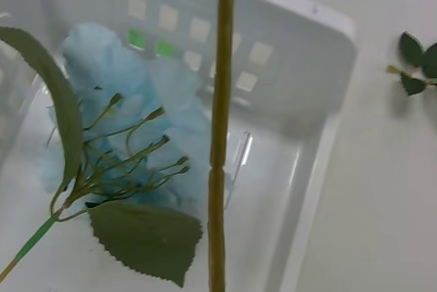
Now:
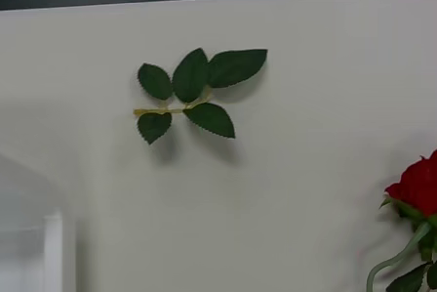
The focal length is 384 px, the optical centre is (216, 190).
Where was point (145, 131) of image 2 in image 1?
[406, 84]
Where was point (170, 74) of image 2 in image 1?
[423, 49]
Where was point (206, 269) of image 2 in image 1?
[402, 208]
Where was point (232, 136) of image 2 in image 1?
out of view
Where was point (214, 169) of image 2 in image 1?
[431, 138]
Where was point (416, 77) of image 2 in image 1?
out of view
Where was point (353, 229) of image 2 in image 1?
out of view
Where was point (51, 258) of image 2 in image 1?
[324, 143]
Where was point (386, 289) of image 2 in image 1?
out of view
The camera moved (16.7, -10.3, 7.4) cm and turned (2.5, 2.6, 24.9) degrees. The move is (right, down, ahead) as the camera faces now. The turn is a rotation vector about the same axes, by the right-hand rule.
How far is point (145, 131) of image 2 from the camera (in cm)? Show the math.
Same point in image 1: (406, 84)
Lens distortion: small
With the camera's turn undone = (406, 84) rotated by (-2.5, -2.6, -24.9) degrees = (326, 39)
Disparity in x = 326 - 145 = 181 px
Pixels from centre = 326 - 216 = 110 px
Depth = (focal length · move right - pixels from centre · move ahead) / disparity = (384 · 16.7 - 110 · 7.4) / 181 = (6412.8 - 814) / 181 = 5598.8 / 181 = 30.9 cm
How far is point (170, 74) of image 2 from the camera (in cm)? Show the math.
Same point in image 1: (423, 49)
Lens distortion: small
With the camera's turn undone = (423, 49) rotated by (-2.5, -2.6, -24.9) degrees = (327, 3)
Disparity in x = 327 - 170 = 157 px
Pixels from centre = 327 - 216 = 111 px
Depth = (focal length · move right - pixels from centre · move ahead) / disparity = (384 · 16.7 - 111 · 7.4) / 157 = (6412.8 - 821.4) / 157 = 5591.4 / 157 = 35.6 cm
